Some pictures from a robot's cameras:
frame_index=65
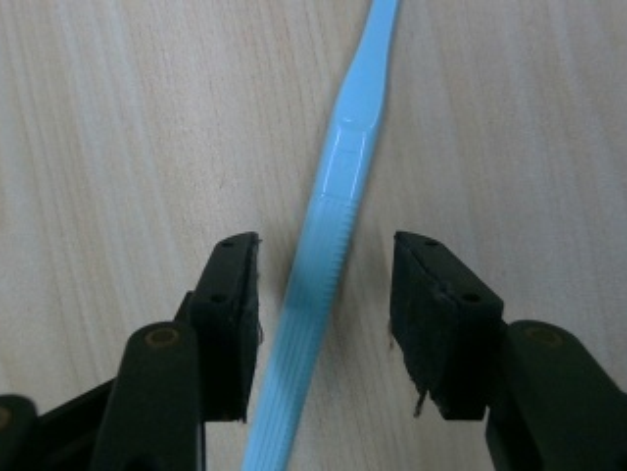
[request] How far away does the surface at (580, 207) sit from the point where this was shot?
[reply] 11 cm
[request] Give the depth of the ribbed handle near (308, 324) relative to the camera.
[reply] 11 cm
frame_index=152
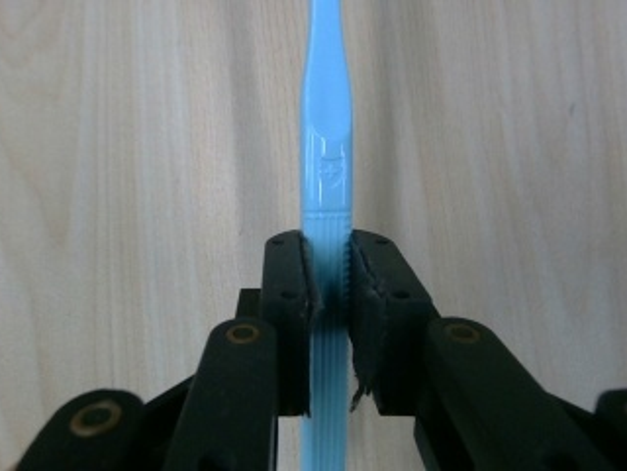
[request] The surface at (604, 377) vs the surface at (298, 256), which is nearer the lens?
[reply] the surface at (298, 256)
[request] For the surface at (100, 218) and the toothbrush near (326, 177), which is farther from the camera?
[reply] the surface at (100, 218)
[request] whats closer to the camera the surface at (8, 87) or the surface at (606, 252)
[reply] the surface at (606, 252)
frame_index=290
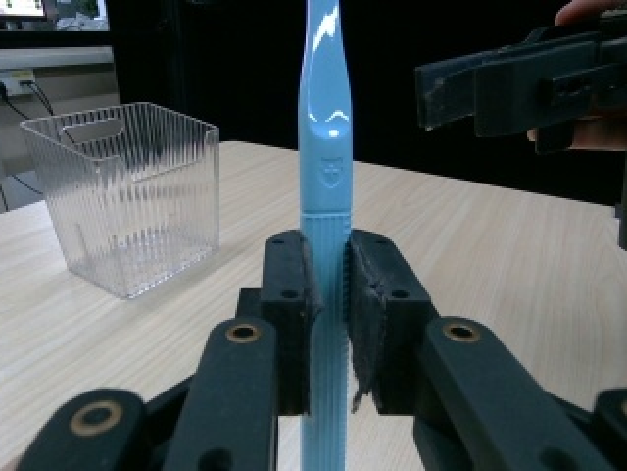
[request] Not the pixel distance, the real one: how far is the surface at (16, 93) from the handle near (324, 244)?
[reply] 161 cm
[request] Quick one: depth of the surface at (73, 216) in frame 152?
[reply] 15 cm
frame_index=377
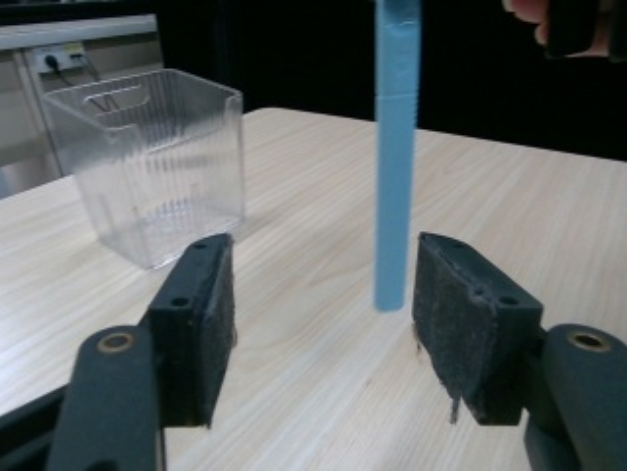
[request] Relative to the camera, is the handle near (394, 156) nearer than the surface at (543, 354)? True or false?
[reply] false
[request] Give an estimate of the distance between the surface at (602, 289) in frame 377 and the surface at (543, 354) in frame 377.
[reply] 26 cm
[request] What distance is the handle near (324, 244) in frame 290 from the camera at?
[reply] 9 cm
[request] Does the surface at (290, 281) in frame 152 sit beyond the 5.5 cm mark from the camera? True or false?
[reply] true
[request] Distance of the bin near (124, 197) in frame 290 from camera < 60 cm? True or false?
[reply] true
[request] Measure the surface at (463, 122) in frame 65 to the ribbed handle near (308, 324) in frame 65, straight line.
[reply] 7 cm
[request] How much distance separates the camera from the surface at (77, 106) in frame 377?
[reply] 30 cm
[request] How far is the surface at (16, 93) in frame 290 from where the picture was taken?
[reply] 130 cm
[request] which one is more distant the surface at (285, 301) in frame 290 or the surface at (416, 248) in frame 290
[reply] the surface at (416, 248) in frame 290
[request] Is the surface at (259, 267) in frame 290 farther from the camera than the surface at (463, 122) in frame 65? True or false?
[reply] true
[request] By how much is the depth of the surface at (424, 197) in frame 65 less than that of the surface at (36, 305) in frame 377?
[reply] 15 cm
